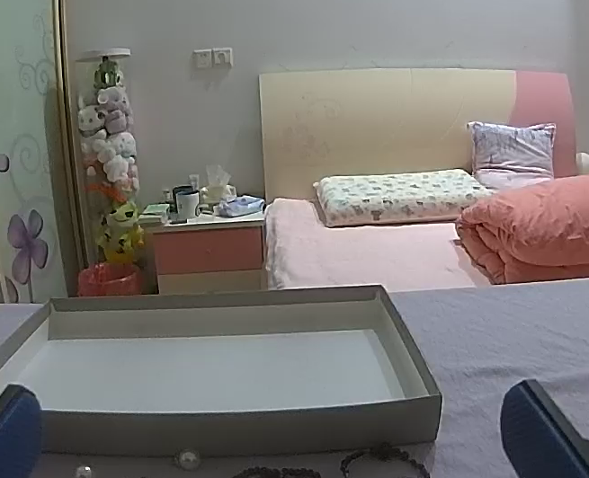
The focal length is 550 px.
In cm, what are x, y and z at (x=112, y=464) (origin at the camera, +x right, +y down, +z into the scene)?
(-11.0, 13.8, 30.5)

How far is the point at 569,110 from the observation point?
2281 mm

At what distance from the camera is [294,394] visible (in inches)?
15.09

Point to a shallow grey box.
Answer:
(422, 379)

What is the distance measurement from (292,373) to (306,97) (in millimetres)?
1969

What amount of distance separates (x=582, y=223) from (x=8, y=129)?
179.6cm

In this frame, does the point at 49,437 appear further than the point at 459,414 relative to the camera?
No

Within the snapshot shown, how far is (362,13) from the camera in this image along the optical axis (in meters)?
2.240

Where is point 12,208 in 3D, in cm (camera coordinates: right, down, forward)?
(-97.3, -10.4, 173.4)

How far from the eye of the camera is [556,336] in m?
0.443

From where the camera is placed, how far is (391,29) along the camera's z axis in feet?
7.410

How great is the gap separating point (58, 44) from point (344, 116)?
1.281 meters

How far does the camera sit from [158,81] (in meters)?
2.267

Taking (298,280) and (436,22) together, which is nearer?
(298,280)

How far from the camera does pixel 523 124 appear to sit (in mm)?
2290

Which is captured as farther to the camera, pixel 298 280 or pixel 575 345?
pixel 298 280

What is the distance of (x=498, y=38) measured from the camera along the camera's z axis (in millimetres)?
2278

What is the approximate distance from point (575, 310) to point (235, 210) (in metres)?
1.769
